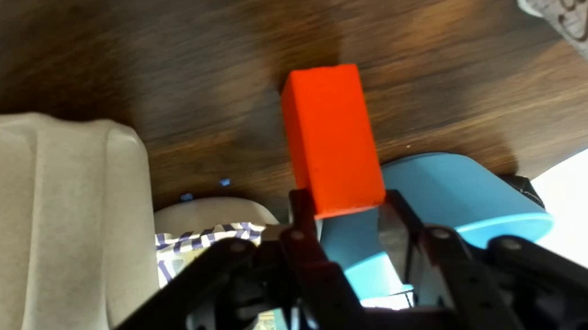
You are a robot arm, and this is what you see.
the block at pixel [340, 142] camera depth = 162 millimetres.
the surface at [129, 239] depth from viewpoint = 159 millimetres.
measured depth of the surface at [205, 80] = 174 millimetres.
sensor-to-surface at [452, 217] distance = 237 millimetres.
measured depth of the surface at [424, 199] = 252 millimetres.
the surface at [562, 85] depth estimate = 255 millimetres.
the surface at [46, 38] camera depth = 137 millimetres.
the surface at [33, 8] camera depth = 126 millimetres.
